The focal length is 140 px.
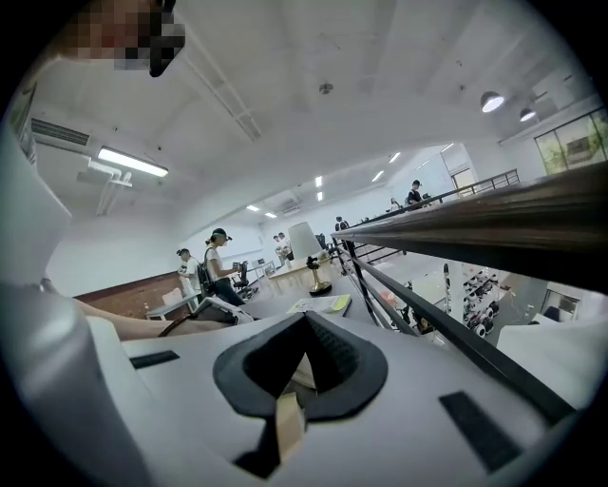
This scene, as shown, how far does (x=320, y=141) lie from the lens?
97.98 inches

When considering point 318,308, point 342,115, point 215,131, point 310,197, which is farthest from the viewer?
point 310,197

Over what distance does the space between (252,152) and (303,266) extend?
2581 millimetres

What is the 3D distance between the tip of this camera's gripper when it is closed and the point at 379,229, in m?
0.350

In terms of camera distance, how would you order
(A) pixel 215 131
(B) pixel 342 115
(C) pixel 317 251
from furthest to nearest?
(B) pixel 342 115 → (A) pixel 215 131 → (C) pixel 317 251

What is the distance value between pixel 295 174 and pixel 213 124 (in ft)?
5.843

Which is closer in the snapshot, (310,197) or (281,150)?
(281,150)

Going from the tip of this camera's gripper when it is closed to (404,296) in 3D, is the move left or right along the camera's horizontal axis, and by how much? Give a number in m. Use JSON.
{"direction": "right", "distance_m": 0.295}

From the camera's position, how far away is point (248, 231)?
630.1 centimetres

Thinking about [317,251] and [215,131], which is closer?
[317,251]

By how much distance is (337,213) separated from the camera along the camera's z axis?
6032 mm

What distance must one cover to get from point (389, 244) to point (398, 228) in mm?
89

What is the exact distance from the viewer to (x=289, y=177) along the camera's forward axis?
2.624 m

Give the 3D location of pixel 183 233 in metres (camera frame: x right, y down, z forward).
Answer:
(-3.073, -0.209, 2.956)

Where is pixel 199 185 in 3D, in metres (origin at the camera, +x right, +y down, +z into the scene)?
(-2.525, -1.317, 2.792)

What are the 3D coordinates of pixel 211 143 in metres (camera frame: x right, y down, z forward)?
(-1.856, -1.933, 2.174)

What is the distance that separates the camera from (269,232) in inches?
245.54

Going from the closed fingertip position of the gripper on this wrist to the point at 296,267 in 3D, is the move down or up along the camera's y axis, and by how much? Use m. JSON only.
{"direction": "down", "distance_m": 0.278}

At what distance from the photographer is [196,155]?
2241 mm

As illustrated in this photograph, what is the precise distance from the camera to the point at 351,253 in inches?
43.00

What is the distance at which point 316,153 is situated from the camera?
2.532 meters

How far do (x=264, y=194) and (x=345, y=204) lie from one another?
421.5 cm

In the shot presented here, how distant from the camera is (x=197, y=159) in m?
2.346

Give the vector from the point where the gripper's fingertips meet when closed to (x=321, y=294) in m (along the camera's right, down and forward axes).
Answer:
(0.087, 0.219, 0.608)

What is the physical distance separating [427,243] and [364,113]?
3.577 metres

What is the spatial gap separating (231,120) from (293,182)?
162.1 cm
